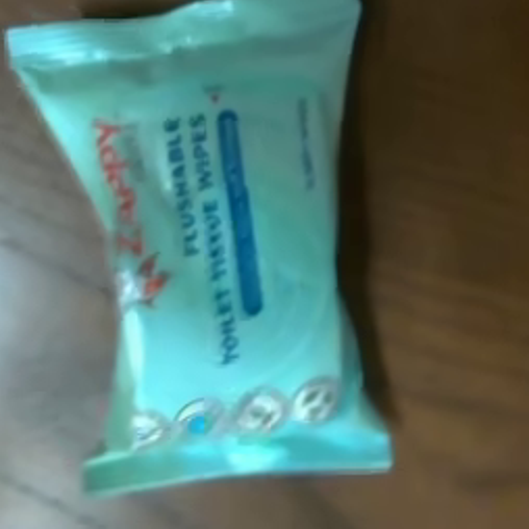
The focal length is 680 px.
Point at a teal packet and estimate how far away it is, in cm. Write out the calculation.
Position in the image: (188, 96)
Edge pixels: (181, 7), (220, 476)
Size in pixels = sqrt((220 - 181)**2 + (476 - 7)**2) = 471 px
Real size ~ 12.2 cm
Distance from the camera = focal length * real size / size in pixels = 680 * 12.2 / 471 = 17.6 cm
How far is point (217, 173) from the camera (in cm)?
16.2
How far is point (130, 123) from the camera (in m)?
0.161
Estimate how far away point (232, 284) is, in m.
0.164
